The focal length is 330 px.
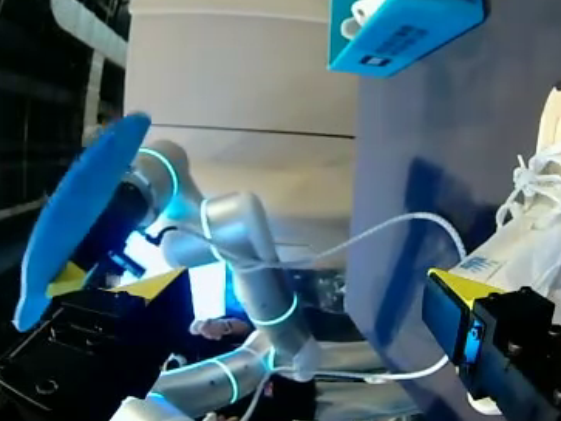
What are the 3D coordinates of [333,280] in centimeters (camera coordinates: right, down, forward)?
(36.1, 50.3, 224.8)

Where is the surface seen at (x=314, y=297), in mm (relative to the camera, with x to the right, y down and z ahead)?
(229, 623, 2243)

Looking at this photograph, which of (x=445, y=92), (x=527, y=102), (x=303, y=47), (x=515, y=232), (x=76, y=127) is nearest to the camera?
(x=515, y=232)

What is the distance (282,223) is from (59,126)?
16.103 ft

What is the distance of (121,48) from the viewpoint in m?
5.321

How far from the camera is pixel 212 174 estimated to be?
1977 mm

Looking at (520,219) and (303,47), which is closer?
(520,219)

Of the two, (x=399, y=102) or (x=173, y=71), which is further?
(x=173, y=71)

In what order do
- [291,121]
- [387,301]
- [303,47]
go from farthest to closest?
[291,121]
[303,47]
[387,301]

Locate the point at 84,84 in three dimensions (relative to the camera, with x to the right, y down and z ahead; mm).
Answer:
(-3786, -2179, 5013)

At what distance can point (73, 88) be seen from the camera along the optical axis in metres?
4.755

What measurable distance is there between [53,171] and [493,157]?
620.3 cm

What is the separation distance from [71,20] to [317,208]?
17.609 ft

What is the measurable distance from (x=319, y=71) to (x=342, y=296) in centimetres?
152.3

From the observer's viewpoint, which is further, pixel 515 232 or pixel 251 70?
pixel 251 70

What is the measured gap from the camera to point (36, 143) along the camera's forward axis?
13.771 feet

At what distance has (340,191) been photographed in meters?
2.077

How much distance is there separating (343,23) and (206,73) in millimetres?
1358

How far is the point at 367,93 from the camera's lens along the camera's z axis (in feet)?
2.640

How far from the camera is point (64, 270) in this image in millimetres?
229

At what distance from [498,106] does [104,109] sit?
268.78 inches

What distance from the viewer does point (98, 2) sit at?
4.500 metres

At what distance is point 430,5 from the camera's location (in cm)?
31.7
